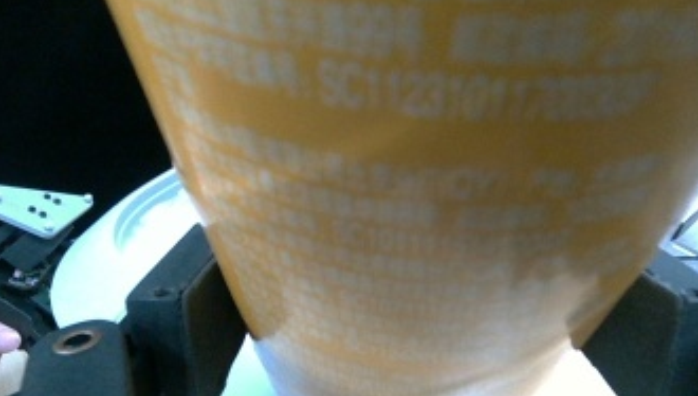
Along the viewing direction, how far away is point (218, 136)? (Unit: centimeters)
4.6

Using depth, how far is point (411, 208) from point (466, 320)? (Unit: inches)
0.8

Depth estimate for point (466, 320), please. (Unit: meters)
0.055

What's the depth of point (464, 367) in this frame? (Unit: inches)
2.5

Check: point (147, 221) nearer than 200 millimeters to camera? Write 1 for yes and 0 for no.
0

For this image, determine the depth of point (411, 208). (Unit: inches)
1.7

